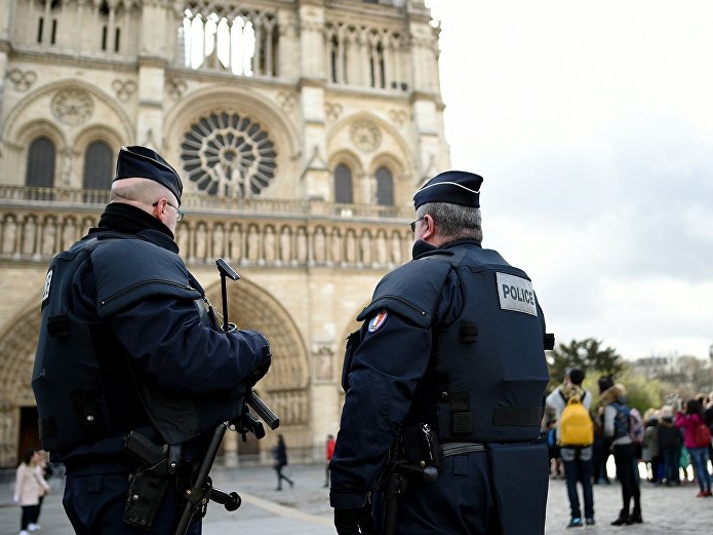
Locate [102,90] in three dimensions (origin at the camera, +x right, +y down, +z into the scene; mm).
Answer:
(-9140, -6360, 23495)

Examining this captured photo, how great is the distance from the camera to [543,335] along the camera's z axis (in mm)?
2870

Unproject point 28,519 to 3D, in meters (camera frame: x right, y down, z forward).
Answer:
(-4.33, 3.33, 8.69)

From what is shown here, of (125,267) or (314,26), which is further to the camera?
(314,26)

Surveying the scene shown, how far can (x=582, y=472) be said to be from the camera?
6.60 meters

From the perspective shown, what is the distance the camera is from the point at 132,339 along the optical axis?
7.40 ft

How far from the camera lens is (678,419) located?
10.2 meters

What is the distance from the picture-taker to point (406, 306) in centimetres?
239

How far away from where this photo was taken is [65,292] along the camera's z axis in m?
2.43

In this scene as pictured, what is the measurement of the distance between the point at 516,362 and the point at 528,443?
0.35 meters

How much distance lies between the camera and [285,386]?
23.0 metres

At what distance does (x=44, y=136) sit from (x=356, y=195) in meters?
11.5

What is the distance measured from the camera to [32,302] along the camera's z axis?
2082 cm

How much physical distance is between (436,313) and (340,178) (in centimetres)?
2404

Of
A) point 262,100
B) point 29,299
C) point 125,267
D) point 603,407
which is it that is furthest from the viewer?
point 262,100

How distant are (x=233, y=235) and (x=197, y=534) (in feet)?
68.8

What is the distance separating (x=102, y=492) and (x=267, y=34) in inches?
1040

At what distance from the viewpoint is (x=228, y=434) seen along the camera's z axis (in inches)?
858

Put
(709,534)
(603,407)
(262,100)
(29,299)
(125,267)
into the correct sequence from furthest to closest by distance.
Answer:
(262,100) > (29,299) > (603,407) > (709,534) > (125,267)

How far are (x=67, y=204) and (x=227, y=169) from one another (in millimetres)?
5982

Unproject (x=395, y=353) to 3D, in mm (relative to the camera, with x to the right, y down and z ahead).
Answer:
(144, 316, 2328)

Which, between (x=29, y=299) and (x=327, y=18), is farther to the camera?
(x=327, y=18)

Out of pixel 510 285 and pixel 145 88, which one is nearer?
pixel 510 285
